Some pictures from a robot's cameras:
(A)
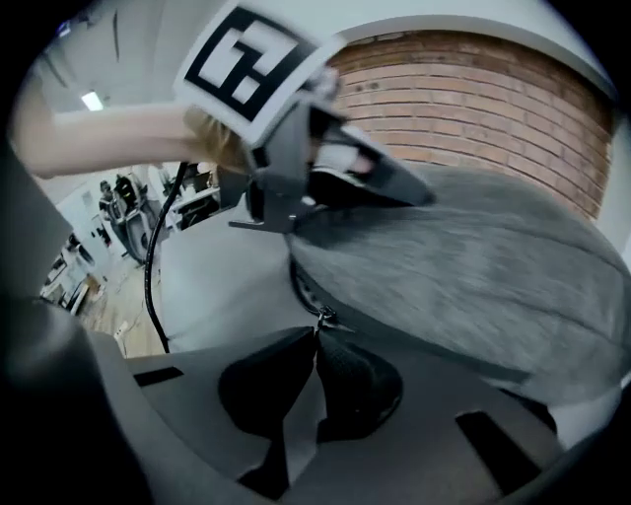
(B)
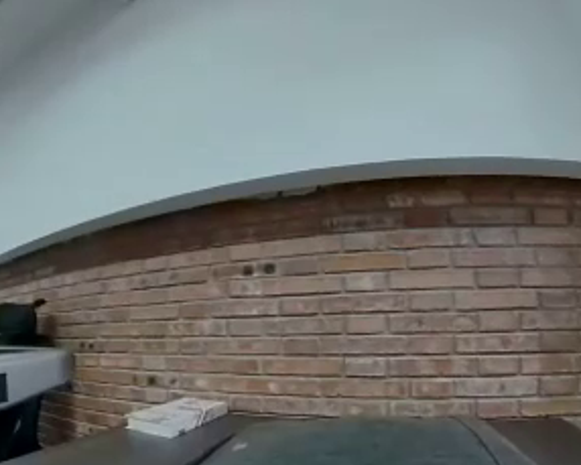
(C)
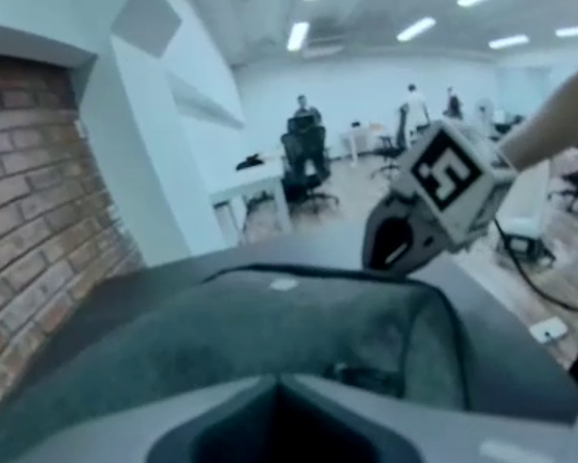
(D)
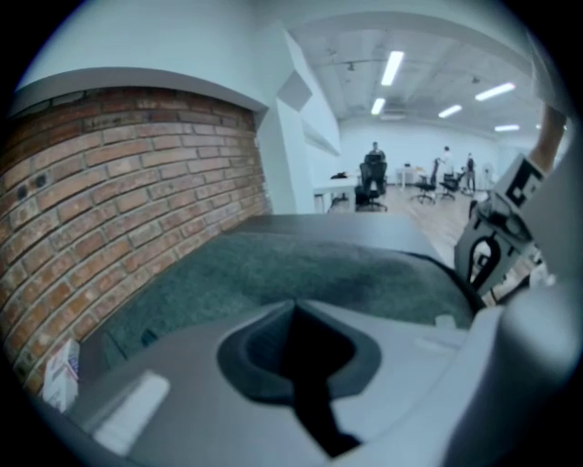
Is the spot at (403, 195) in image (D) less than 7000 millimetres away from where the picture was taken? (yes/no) yes
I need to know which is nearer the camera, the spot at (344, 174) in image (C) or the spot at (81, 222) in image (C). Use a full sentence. Of the spot at (344, 174) in image (C) and the spot at (81, 222) in image (C), the shallower in depth is the spot at (81, 222) in image (C).
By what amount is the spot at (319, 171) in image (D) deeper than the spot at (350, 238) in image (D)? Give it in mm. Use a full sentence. Taking the spot at (350, 238) in image (D) as the reference, the spot at (319, 171) in image (D) is farther away by 1867 millimetres.
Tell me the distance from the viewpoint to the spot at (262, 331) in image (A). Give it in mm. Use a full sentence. The z-distance from the camera to the spot at (262, 331) in image (A) is 144 millimetres.
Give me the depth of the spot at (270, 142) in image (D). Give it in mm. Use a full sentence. The range from the camera to the spot at (270, 142) in image (D) is 804 millimetres.
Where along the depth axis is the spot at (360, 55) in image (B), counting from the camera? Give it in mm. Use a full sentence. The z-distance from the camera to the spot at (360, 55) in image (B) is 918 millimetres.
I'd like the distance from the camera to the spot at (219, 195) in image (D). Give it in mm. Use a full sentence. The depth of the spot at (219, 195) in image (D) is 606 millimetres.
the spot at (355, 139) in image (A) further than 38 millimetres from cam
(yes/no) yes
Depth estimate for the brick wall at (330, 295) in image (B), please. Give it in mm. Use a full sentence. The distance from the camera to the brick wall at (330, 295) in image (B) is 844 millimetres.
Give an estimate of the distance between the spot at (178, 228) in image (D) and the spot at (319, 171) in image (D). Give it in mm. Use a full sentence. From the spot at (178, 228) in image (D) to the spot at (319, 171) in image (D) it is 2318 millimetres.
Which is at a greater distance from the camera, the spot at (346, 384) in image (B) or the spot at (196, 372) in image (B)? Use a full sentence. As for the spot at (346, 384) in image (B) and the spot at (196, 372) in image (B), the farther away is the spot at (196, 372) in image (B).
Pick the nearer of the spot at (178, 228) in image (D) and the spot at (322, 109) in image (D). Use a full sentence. The nearer to the camera, of the spot at (178, 228) in image (D) and the spot at (322, 109) in image (D), is the spot at (178, 228) in image (D).
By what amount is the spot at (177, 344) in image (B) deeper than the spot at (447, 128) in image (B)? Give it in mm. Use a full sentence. Relative to the camera, the spot at (177, 344) in image (B) is deeper than the spot at (447, 128) in image (B) by 187 millimetres.
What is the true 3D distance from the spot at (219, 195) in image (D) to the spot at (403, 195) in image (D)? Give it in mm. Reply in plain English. Straight-line distance, the spot at (219, 195) in image (D) to the spot at (403, 195) in image (D): 4442 millimetres.
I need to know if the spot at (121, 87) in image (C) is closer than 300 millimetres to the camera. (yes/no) no
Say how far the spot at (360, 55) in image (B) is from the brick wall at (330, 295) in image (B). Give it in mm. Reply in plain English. Straight-line distance, the spot at (360, 55) in image (B) to the brick wall at (330, 295) in image (B): 727 millimetres.
